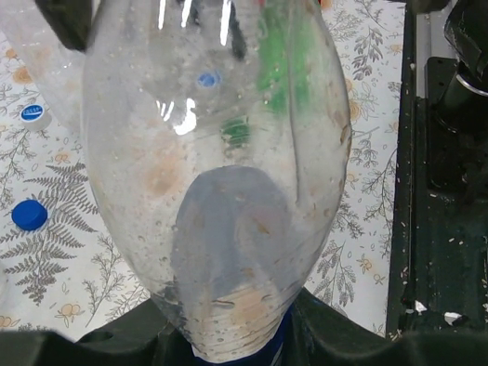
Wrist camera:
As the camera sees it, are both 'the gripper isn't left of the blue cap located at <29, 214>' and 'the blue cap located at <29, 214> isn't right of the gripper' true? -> yes
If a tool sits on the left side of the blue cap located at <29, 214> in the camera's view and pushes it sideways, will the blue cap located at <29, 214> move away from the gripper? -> no
